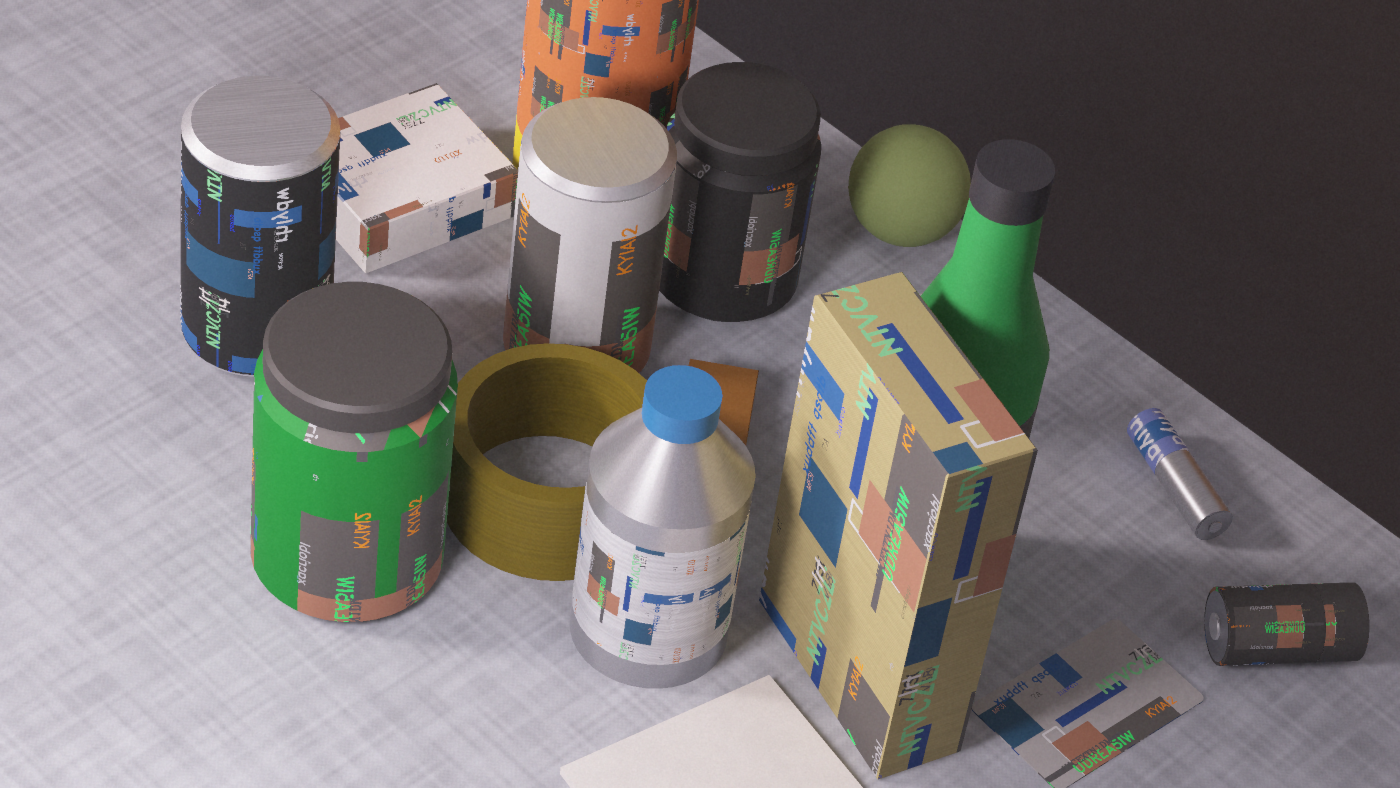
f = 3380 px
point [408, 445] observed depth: 1.31 meters
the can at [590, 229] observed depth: 1.41 meters
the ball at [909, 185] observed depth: 1.54 meters
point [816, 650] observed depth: 1.37 meters
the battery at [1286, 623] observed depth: 1.40 meters
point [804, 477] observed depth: 1.34 meters
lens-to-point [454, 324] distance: 1.51 meters
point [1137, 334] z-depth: 2.48 meters
